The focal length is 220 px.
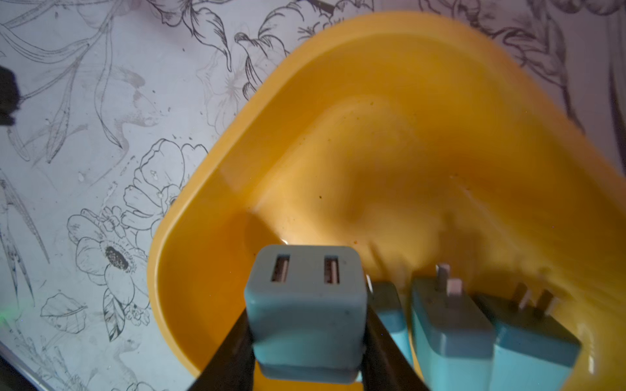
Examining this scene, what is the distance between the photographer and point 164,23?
140 millimetres

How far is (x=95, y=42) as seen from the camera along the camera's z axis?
0.149 metres

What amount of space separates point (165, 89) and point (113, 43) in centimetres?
4.5

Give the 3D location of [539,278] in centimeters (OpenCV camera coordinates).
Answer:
(13.4, 4.7, 12.7)

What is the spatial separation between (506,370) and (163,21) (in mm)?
274

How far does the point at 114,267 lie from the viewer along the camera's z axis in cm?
18.5

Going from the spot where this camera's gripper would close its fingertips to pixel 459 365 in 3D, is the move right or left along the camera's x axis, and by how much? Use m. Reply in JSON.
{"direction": "right", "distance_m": 0.071}

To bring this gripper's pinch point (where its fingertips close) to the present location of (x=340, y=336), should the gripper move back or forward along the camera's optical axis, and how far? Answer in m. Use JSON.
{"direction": "back", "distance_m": 0.023}

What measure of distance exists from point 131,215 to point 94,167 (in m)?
0.043

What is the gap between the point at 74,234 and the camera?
7.26 inches

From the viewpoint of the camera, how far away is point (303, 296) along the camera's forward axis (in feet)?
0.226

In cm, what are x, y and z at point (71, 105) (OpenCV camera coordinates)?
(-17.4, -5.9, 16.1)

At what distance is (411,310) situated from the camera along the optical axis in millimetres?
136

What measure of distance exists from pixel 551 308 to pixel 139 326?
29.4 centimetres

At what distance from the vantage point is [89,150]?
166 mm

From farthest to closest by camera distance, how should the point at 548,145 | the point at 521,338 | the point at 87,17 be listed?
the point at 87,17, the point at 521,338, the point at 548,145

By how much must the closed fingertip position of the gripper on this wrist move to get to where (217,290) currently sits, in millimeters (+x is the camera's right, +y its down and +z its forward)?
(-53, 3, 32)

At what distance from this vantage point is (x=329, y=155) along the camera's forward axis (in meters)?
0.137

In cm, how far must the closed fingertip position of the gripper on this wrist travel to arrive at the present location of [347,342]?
2.6

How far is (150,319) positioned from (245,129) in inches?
7.96

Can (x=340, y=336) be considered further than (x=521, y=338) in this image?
No

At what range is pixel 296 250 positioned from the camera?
0.086 m

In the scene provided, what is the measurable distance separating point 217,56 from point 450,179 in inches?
6.23

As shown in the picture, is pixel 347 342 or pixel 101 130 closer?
pixel 347 342

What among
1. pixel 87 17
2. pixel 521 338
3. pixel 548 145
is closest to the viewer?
pixel 548 145

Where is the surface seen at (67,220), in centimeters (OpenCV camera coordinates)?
(-20.1, 2.2, 18.3)

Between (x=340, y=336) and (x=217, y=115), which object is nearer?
(x=340, y=336)
